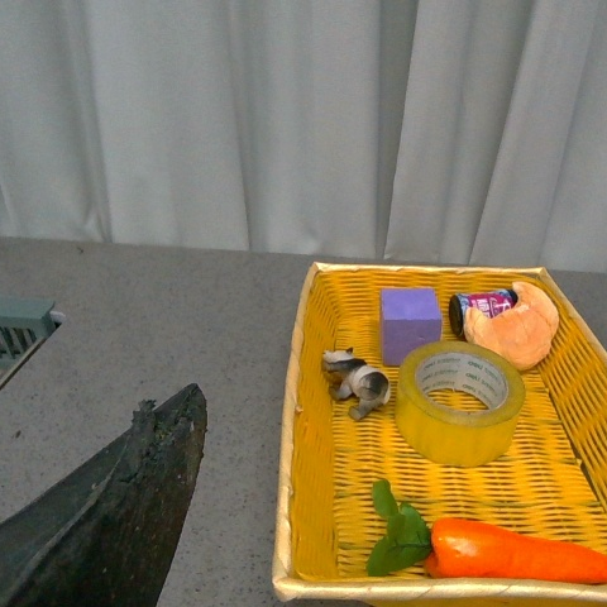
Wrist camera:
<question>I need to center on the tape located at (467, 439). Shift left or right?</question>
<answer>Right.</answer>
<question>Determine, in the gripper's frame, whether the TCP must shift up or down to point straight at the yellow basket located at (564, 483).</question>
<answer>Down.</answer>
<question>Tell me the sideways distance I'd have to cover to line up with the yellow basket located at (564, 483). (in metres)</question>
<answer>Right 0.16 m.</answer>
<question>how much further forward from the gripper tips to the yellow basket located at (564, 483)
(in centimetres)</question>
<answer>21 cm.</answer>
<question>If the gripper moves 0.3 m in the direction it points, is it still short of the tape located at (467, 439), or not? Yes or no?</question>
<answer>No.</answer>
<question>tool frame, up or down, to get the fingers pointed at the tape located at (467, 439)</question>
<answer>Down.</answer>
